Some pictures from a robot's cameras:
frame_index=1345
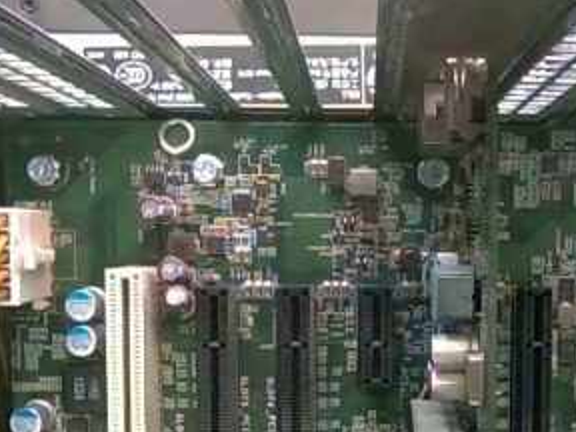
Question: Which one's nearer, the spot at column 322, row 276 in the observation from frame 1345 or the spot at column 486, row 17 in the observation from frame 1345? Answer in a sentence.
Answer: The spot at column 486, row 17 in the observation from frame 1345 is in front.

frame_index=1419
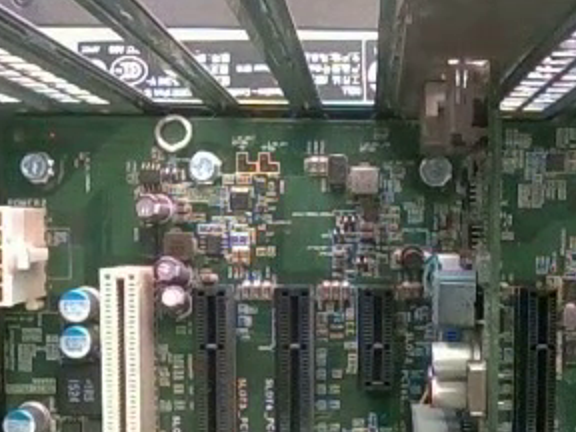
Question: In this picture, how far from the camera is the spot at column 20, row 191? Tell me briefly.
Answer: 0.210 meters or so.

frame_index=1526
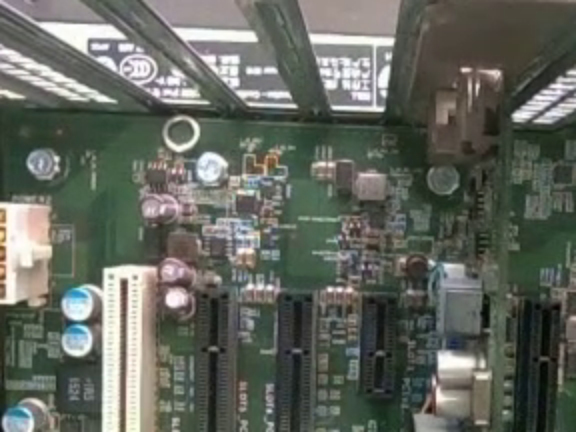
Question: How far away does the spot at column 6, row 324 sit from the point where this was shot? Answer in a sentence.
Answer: The depth is 0.209 meters.

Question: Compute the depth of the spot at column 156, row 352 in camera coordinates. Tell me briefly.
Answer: Somewhere near 0.205 meters.

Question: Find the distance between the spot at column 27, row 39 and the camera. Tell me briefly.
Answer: 0.134 meters from the camera.

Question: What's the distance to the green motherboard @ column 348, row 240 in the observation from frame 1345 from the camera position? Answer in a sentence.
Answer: I'd say 0.207 meters.

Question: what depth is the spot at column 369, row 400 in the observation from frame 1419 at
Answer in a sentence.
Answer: The spot at column 369, row 400 in the observation from frame 1419 sits about 0.200 meters away.

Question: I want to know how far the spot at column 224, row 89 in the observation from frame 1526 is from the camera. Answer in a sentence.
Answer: The spot at column 224, row 89 in the observation from frame 1526 sits about 0.172 meters away.

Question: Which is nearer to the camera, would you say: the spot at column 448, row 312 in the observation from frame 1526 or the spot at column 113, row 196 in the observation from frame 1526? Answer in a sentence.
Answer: The nearer one is the spot at column 448, row 312 in the observation from frame 1526.

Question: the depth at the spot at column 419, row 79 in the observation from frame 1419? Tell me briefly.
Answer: 0.154 meters or so.

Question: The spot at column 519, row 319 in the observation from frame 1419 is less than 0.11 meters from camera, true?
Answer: no

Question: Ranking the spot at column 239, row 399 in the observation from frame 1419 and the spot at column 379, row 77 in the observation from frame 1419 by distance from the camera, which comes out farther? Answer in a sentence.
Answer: The spot at column 239, row 399 in the observation from frame 1419 is deeper.

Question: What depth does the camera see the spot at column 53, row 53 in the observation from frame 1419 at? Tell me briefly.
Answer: 0.147 meters from the camera.

